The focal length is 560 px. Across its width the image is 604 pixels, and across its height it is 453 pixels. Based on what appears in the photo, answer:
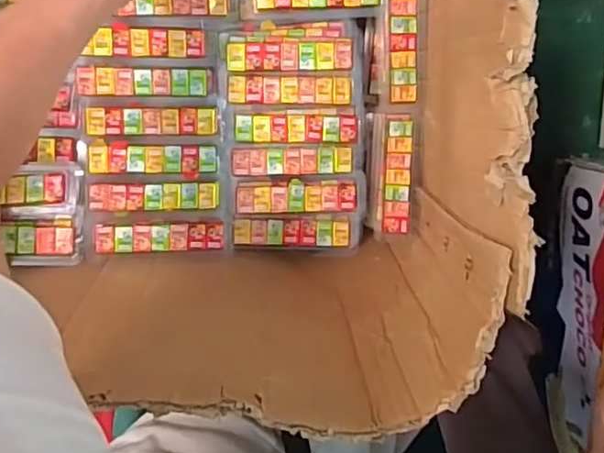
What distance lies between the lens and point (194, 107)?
0.543 m

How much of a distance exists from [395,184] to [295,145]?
0.381ft

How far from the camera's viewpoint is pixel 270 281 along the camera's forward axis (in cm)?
55.1

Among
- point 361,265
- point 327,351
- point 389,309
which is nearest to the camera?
point 327,351

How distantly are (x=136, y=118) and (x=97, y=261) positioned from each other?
143mm

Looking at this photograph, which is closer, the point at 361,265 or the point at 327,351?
the point at 327,351

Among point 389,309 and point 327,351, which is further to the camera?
point 389,309

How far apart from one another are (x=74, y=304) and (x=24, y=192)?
0.446ft

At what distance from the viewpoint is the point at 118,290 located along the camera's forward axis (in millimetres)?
506

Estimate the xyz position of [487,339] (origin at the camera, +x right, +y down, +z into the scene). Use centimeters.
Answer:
(12.0, 7.1, 38.1)

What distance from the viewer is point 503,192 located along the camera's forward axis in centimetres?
38.1

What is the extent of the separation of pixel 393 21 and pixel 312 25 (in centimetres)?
8.1

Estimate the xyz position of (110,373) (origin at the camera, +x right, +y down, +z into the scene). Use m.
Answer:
(-0.126, 0.093, 0.396)

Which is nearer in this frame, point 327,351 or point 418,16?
point 327,351

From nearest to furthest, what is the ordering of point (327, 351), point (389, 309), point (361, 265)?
1. point (327, 351)
2. point (389, 309)
3. point (361, 265)

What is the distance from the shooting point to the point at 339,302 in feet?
1.736

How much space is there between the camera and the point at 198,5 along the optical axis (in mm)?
520

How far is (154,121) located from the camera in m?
0.538

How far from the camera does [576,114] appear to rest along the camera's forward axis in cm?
97.6

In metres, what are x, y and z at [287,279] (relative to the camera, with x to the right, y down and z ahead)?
(-0.014, 0.047, 0.557)

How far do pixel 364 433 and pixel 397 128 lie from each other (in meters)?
0.310

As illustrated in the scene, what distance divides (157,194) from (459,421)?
573 millimetres

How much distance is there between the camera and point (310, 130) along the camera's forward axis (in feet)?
1.800
